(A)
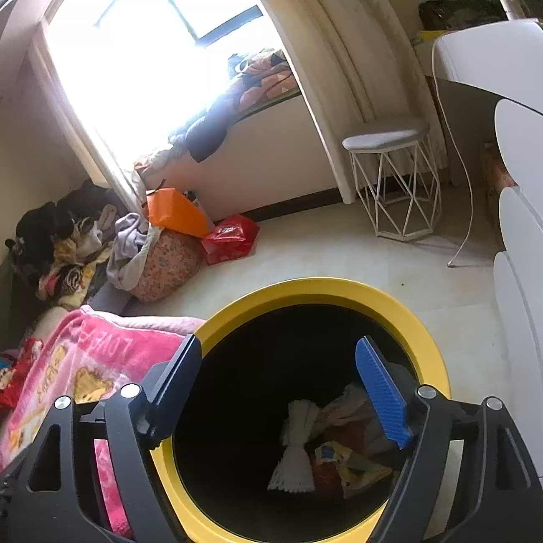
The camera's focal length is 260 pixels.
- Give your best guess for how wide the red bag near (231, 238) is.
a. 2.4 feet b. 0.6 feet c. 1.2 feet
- c. 1.2 feet
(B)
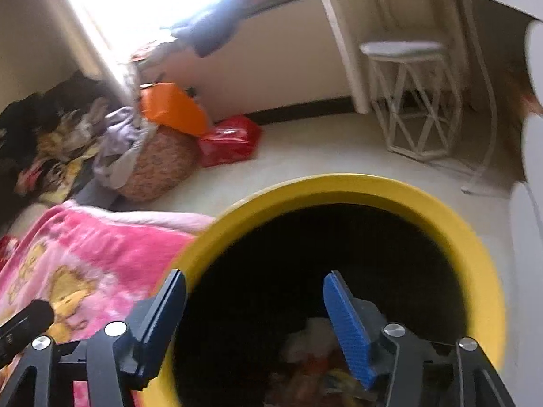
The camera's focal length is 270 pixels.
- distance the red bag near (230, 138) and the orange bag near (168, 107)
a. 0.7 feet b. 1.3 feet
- b. 1.3 feet
